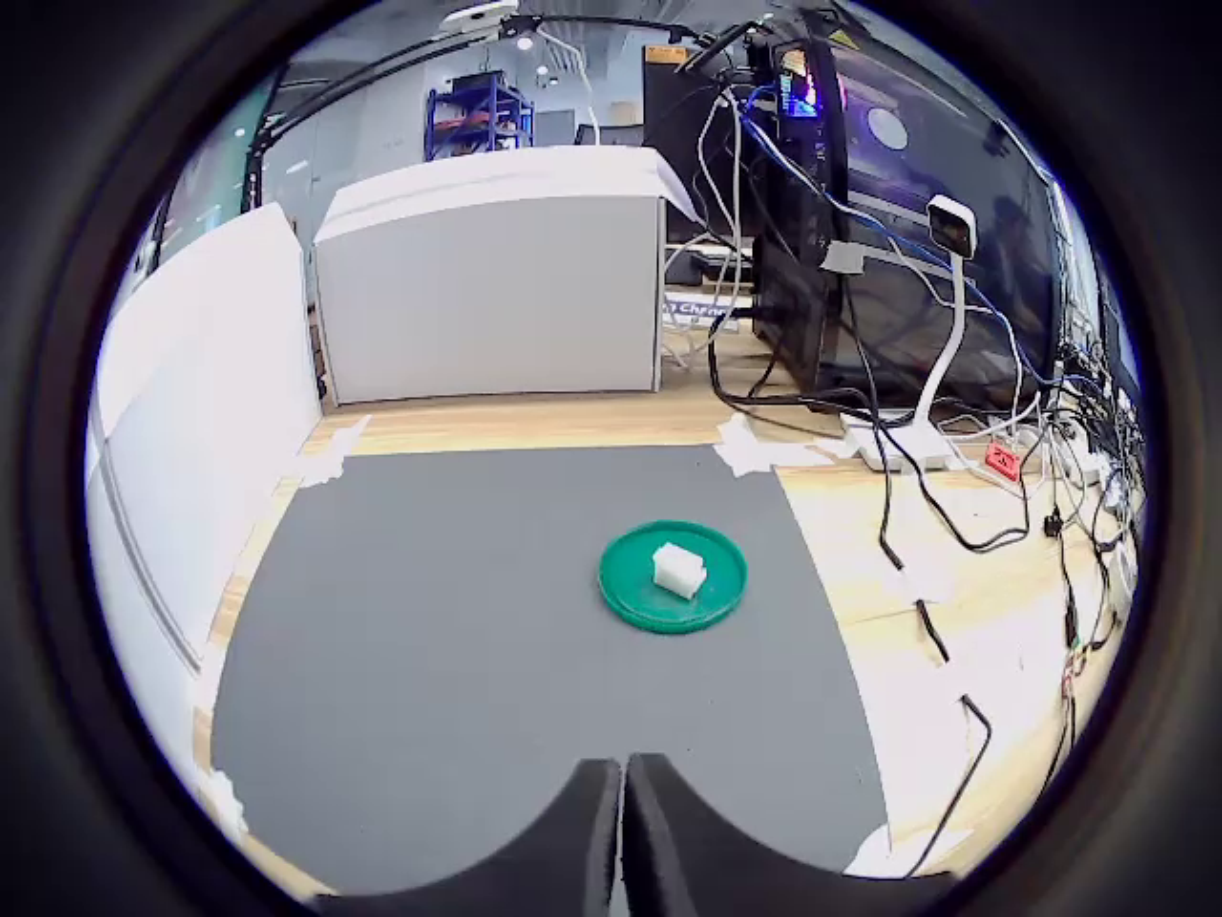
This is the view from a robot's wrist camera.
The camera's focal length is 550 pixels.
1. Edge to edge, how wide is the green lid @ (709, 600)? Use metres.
0.087 m
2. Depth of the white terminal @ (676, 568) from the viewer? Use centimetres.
30.2 cm
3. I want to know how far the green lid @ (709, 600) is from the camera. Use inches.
11.6 in
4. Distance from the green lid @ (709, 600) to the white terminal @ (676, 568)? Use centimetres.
2.6 cm
